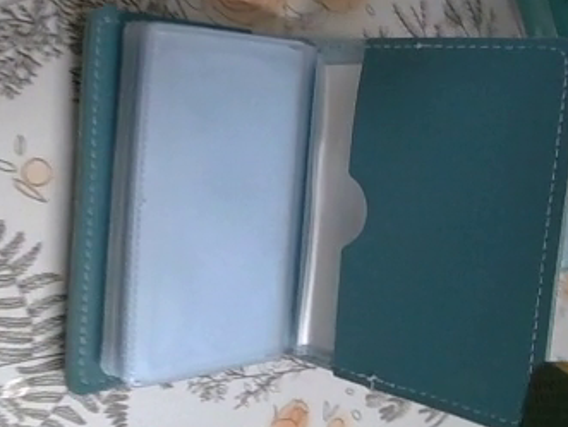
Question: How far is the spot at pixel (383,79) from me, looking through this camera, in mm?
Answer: ~199 mm

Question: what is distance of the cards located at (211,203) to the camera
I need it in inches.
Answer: ~7.4 in

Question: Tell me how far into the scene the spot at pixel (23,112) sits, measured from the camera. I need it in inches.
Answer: ~6.3 in

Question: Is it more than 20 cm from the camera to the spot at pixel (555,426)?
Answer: No

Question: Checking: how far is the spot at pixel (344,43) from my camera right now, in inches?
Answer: ~8.1 in

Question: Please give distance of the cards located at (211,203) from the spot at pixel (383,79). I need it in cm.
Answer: ~6.2 cm

